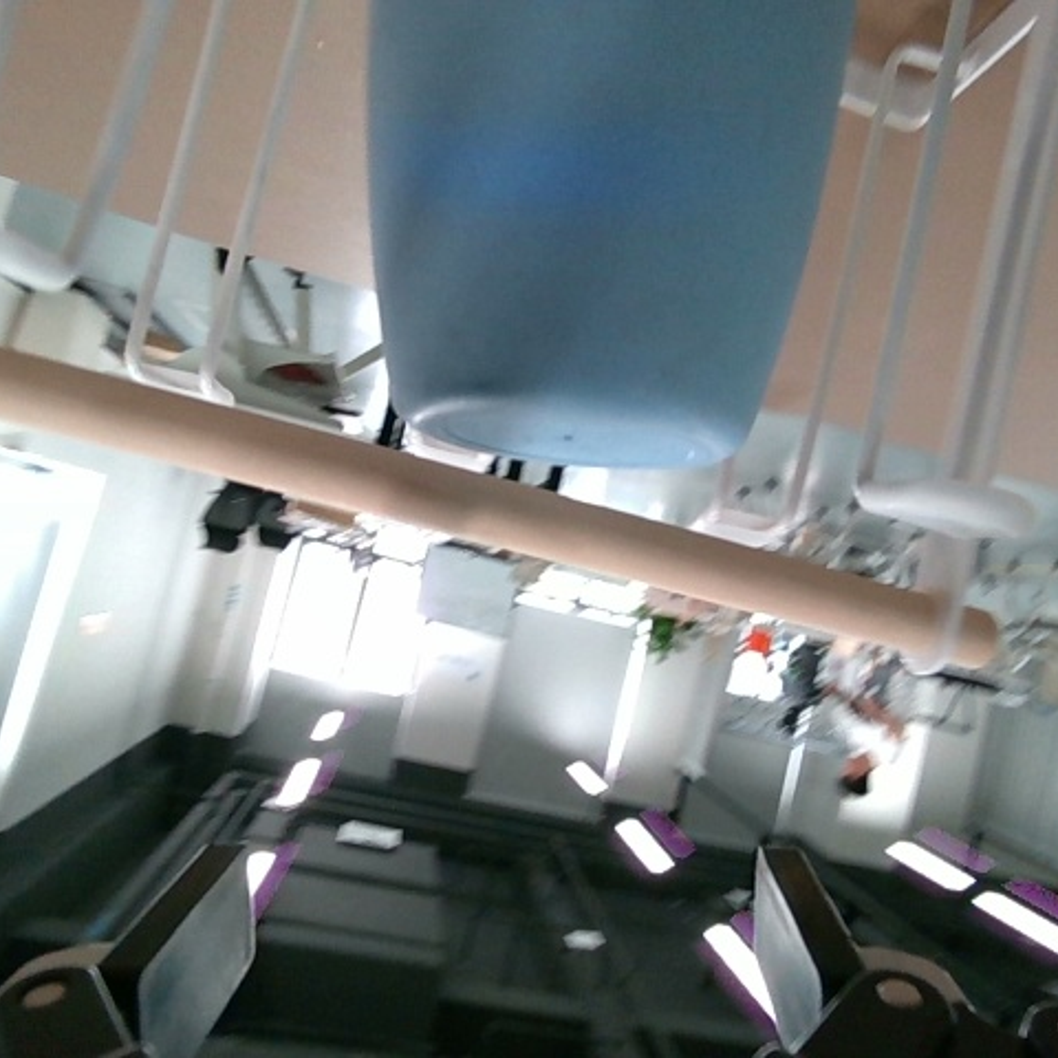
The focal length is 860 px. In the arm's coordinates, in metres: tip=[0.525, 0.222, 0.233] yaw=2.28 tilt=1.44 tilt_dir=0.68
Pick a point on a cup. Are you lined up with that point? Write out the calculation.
Cup: at (591, 221)
Spot straight below the gripper: (584, 544)
Gap right in the picture ≈ -0.012 m
Gap up in the picture ≈ 0.035 m
Picture right, in the arm's axes = (cos(yaw), sin(yaw)) = (cos(2.28), sin(2.28)) = (-0.651, 0.759)
Picture up, in the arm's axes = (-sin(yaw), cos(yaw)) = (-0.759, -0.651)
Move = gap right * picture right + gap up * picture up = -0.012 * (-0.651, 0.759) + 0.035 * (-0.759, -0.651) = (-0.019, -0.032) m
New position = tip + move = (0.525, 0.222) + (-0.019, -0.032) = (0.506, 0.190) m
Distance to move = sqrt((-0.019)^2 + (-0.032)^2) = 0.037 m
Lined up (within 0.02 m)? 0.037 >= 0.02, so no
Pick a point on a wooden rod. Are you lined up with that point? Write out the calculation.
Wooden rod: at (292, 455)
Spot straight below the gripper: (584, 544)
Gap right in the picture ≈ -0.058 m
Gap up in the picture ≈ 0.006 m
Picture right, in the arm's axes = (cos(yaw), sin(yaw)) = (cos(2.28), sin(2.28)) = (-0.651, 0.759)
Picture up, in the arm's axes = (-sin(yaw), cos(yaw)) = (-0.759, -0.651)
Move = gap right * picture right + gap up * picture up = -0.058 * (-0.651, 0.759) + 0.006 * (-0.759, -0.651) = (0.033, -0.048) m
New position = tip + move = (0.525, 0.222) + (0.033, -0.048) = (0.558, 0.174) m
Distance to move = sqrt(0.033^2 + (-0.048)^2) = 0.058 m
Lined up (within 0.02 m)? 0.058 >= 0.02, so no
